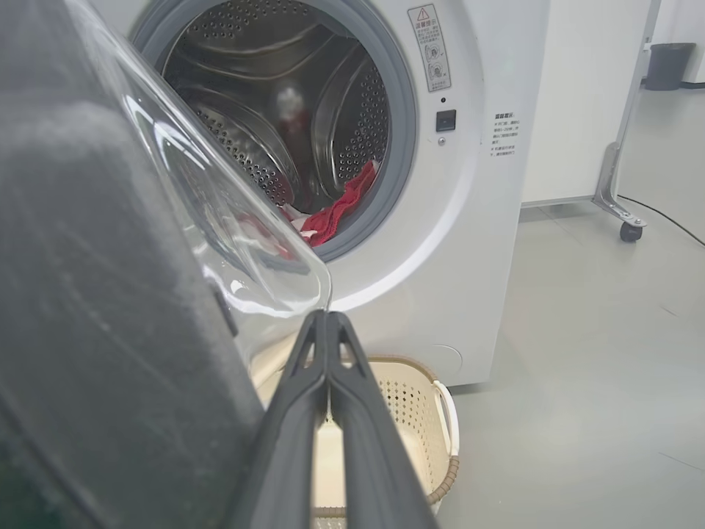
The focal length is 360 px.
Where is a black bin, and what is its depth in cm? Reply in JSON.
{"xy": [668, 54], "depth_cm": 227.3}
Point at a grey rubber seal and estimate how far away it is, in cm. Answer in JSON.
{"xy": [172, 17], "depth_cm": 33.6}
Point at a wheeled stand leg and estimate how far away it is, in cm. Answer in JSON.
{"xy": [603, 199], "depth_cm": 107.3}
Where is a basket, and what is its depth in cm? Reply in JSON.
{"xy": [417, 395], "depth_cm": 54.3}
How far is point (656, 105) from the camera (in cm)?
217.7
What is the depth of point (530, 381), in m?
0.651
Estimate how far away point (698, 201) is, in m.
1.132
